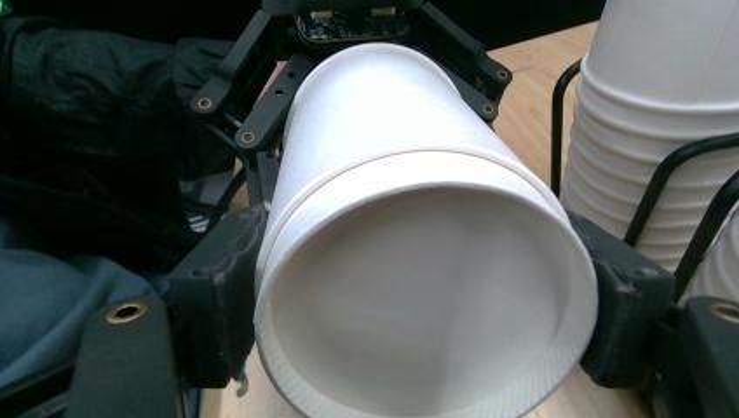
(1) Need depth of the spot at pixel [136, 378] from the camera. Answer in cm. Number only.
Solution: 5.1
(2) For this image, determine the depth of the spot at pixel [684, 23]. Answer in cm. Number only.
Solution: 14.6
(3) Distance, the spot at pixel [377, 222] to the spot at pixel [438, 350], in cm? Number only.
Solution: 3.1
(4) Find the distance between the spot at pixel [321, 194] and the spot at pixel [328, 392]. Answer in cm. Number only.
Solution: 4.3
(5) how far away is the spot at pixel [321, 194] from the camera in this shot
Answer in cm. Number only.
Solution: 6.4
(6) What depth would a depth sensor at the camera report for the spot at pixel [340, 246], in cm? Number only.
Solution: 6.7
(7) Say the depth of the spot at pixel [438, 350]. Answer in cm. Number only.
Solution: 7.6
(8) How far apart are the spot at pixel [340, 246] and the spot at pixel [136, 378] in real space, point to point, in cm? Number only.
Solution: 3.5
